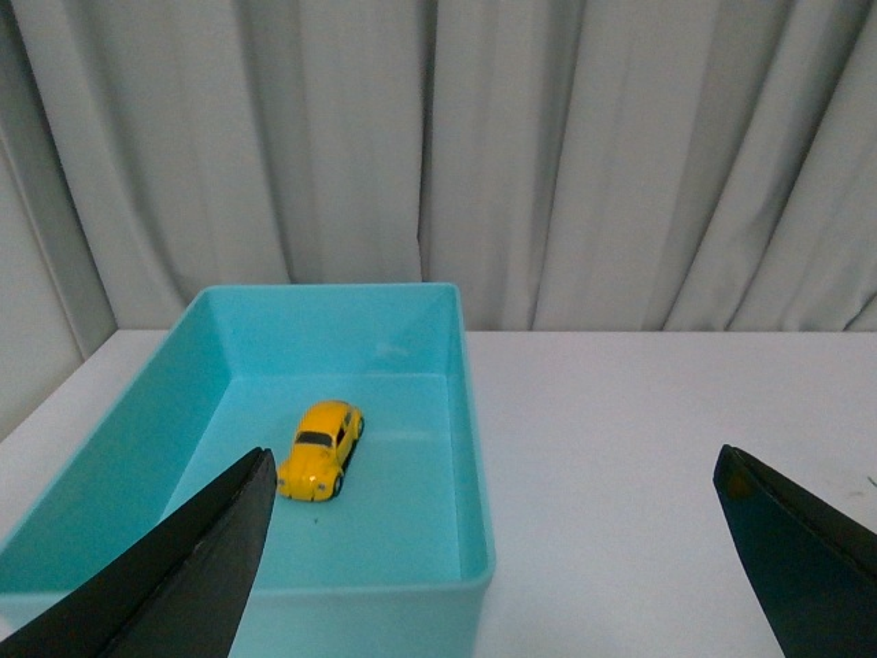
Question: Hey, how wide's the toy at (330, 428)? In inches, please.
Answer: 1.7 in, roughly.

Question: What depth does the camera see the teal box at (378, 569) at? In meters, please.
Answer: I'd estimate 0.367 m.

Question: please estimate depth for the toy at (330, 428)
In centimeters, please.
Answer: Close to 41.8 cm.

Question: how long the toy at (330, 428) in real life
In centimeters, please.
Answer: Estimated 8.3 cm.

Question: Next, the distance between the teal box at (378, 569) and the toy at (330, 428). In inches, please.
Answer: That's roughly 4.3 in.

